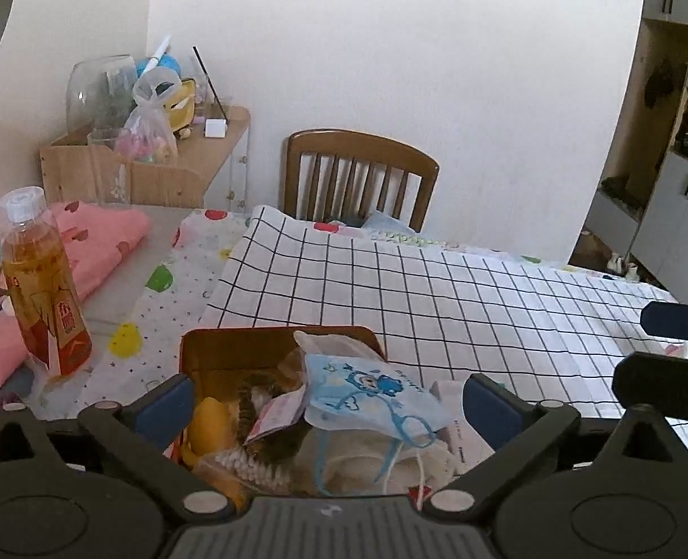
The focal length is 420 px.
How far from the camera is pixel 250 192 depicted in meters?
1.346

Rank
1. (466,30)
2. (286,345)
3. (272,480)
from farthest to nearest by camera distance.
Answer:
(466,30) > (286,345) > (272,480)

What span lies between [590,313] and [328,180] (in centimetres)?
89.6

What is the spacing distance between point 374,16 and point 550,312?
96.6 centimetres

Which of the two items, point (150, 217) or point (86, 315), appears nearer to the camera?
point (86, 315)

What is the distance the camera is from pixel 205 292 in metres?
0.514

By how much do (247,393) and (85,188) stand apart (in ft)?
1.900

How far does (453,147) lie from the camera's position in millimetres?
1294

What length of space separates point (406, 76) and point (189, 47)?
0.663 meters

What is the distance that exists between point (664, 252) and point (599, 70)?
1630mm

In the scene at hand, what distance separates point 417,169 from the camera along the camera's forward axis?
1.175 m

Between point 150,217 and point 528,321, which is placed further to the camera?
point 150,217

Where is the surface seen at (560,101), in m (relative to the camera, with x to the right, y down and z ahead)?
(0.741, -0.602, 1.207)

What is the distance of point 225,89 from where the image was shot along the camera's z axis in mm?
1152

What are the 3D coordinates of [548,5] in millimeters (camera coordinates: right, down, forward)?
(668, -875, 1024)

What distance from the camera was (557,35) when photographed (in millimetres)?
1081

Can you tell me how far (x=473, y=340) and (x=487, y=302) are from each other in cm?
10.0

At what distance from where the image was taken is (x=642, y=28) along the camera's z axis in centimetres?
215.0

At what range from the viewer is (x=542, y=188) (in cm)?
138.4

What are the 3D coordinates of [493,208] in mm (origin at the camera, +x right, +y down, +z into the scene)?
(533, -251, 1418)

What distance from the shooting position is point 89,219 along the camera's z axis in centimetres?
56.2

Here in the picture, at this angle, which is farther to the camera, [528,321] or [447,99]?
[447,99]

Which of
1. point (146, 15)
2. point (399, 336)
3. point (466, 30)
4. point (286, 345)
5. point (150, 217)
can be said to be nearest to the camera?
point (286, 345)
